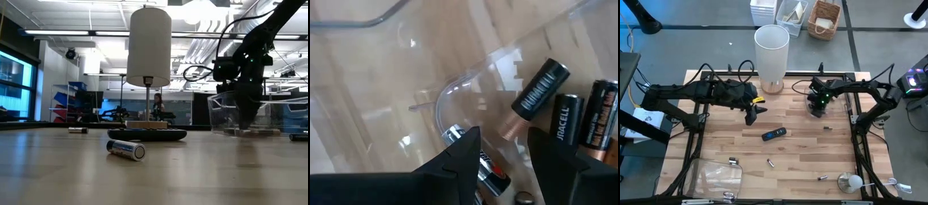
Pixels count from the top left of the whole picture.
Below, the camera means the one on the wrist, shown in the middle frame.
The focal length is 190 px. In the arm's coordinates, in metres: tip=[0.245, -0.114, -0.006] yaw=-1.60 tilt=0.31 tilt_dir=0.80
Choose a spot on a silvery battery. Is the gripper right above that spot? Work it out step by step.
Silvery battery: at (485, 165)
Going straight down, the gripper lands at: (508, 134)
Error right in the image ≈ -0.012 m
Error up in the image ≈ -0.019 m
Image right, in the arm's axes = (cos(yaw), sin(yaw)) = (cos(-1.60), sin(-1.60)) = (-0.029, -1.000)
Image up, in the arm's axes = (-sin(yaw), cos(yaw)) = (1.000, -0.029)
Move = error right × image right + error up × image up = -0.012 × (-0.029, -1.000) + (-0.019) × (1.000, -0.029) = (-0.019, 0.013) m
New position = tip + move = (0.245, -0.114) + (-0.019, 0.013) = (0.226, -0.101) m
Distance to move = √((-0.019)² + 0.013²) = 0.023 m
Lined up (within 0.02 m)? 0.023 ≥ 0.02, so no
